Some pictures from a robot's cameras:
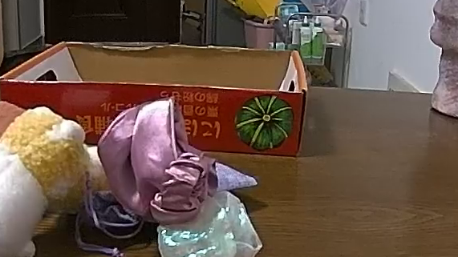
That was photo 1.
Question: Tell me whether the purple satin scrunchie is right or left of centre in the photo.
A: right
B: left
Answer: B

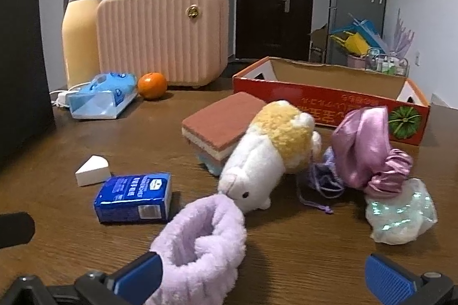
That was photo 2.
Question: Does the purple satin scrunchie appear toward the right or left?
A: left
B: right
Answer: B

